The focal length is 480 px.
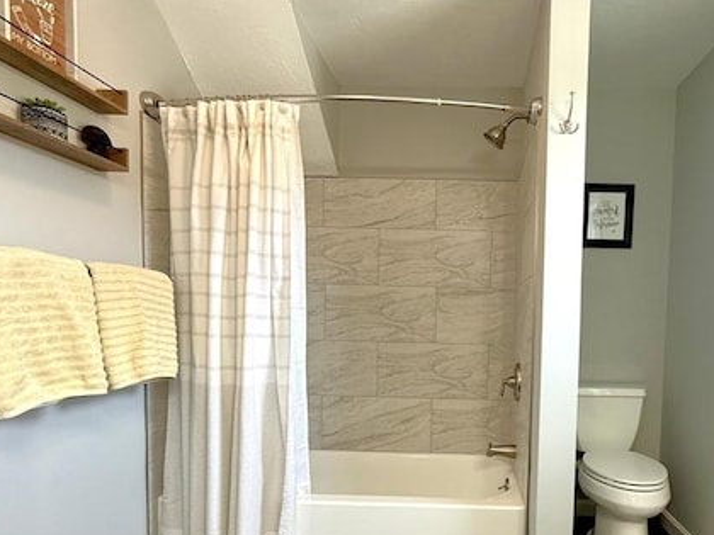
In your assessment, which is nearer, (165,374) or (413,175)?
(165,374)

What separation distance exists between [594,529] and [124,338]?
211cm

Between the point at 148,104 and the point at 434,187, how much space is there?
135 cm

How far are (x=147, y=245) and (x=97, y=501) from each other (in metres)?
0.91

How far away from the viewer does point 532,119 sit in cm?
180

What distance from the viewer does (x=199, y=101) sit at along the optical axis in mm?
1936

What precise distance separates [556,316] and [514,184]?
117 cm

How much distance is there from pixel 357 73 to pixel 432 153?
553mm

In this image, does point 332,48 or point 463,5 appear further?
point 332,48

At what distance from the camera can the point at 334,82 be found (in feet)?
8.71

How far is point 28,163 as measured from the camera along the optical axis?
1500 mm

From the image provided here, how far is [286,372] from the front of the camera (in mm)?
1814

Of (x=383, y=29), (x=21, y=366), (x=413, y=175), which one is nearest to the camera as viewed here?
(x=21, y=366)

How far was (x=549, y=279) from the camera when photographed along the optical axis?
60.6 inches

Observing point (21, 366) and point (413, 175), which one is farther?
point (413, 175)

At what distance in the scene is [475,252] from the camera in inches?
99.9

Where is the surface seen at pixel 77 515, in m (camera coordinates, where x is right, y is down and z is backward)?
(-0.87, 0.79, -1.59)

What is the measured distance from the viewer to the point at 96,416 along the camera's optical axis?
5.52 feet

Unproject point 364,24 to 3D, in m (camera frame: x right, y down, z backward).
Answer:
(0.05, -1.01, -2.13)

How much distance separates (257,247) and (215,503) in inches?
37.2

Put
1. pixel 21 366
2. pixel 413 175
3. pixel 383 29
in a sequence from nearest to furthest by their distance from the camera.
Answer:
pixel 21 366
pixel 383 29
pixel 413 175

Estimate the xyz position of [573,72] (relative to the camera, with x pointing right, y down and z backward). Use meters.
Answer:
(0.72, -0.64, -1.57)

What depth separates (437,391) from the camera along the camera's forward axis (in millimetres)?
2527
